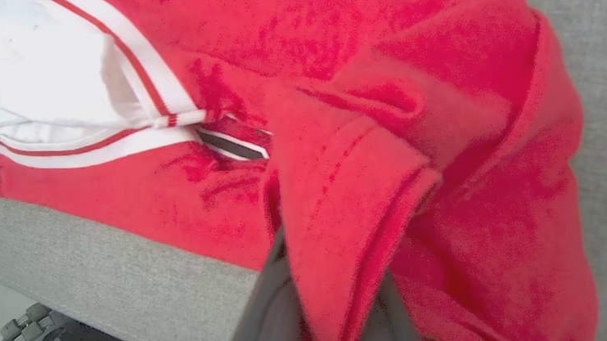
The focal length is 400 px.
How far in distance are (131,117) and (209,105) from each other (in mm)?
39

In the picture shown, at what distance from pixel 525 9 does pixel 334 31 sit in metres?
0.073

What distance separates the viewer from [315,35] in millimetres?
173

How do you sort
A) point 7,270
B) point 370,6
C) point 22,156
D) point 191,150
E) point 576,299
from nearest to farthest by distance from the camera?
point 576,299
point 370,6
point 191,150
point 22,156
point 7,270

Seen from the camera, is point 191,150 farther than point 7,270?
No

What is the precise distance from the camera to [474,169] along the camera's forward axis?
0.425 ft

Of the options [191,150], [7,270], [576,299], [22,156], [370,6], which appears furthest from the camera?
[7,270]

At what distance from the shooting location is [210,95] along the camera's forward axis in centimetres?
18.7

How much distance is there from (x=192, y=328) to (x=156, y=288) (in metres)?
0.031

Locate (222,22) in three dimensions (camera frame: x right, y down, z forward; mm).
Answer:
(-37, -68, 187)

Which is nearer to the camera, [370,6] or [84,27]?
[370,6]

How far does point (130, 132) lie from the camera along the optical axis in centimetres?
20.1

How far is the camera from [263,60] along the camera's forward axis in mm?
181

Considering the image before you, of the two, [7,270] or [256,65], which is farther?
[7,270]

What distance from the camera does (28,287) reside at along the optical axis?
286 millimetres

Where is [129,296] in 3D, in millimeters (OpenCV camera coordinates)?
(-103, 75, 239)

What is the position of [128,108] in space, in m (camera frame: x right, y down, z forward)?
(-0.082, -0.030, 0.192)

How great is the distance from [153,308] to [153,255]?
0.033 meters

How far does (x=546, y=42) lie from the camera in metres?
0.131

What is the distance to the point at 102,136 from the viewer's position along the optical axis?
0.675 ft

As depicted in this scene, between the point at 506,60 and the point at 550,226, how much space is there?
6.0 cm

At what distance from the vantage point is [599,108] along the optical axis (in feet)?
0.453

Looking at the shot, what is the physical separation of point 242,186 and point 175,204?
1.47 inches
